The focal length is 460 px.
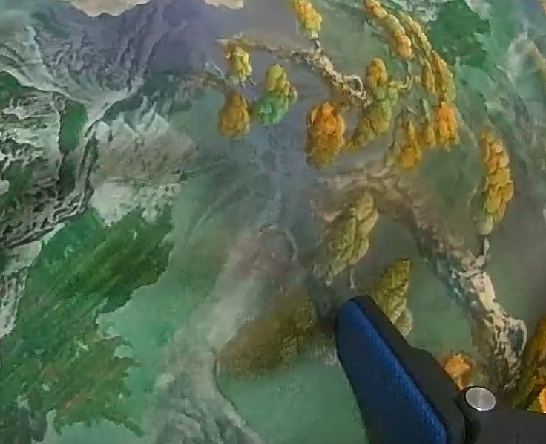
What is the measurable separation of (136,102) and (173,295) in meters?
0.05

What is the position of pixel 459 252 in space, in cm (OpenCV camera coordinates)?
(5.5, 1.0, 12.6)

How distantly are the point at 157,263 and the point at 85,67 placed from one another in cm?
6.0

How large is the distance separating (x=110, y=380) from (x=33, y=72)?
87 millimetres

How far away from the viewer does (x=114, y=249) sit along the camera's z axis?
4.20 inches

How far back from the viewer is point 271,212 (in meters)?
0.12

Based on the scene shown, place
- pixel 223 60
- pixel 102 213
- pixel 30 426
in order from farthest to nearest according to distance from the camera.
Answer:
pixel 223 60, pixel 102 213, pixel 30 426

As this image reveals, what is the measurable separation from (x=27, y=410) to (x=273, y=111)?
0.10 meters

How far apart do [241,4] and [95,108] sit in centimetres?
6.1

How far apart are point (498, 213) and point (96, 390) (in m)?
0.12

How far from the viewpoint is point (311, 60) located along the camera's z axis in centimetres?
13.9

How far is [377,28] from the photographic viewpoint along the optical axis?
15.5cm

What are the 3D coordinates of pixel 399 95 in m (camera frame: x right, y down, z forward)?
(0.043, -0.039, 0.143)

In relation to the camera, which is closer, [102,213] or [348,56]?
[102,213]

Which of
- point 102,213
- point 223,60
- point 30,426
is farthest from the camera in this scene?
point 223,60

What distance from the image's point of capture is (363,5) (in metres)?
0.16

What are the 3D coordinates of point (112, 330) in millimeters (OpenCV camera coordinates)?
(-36, 26, 100)

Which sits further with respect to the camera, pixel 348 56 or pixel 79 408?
pixel 348 56

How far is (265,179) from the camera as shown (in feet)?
0.41

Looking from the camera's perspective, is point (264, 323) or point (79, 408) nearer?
point (79, 408)

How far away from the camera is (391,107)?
0.14m

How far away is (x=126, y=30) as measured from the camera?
0.403ft

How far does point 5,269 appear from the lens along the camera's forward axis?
98 millimetres
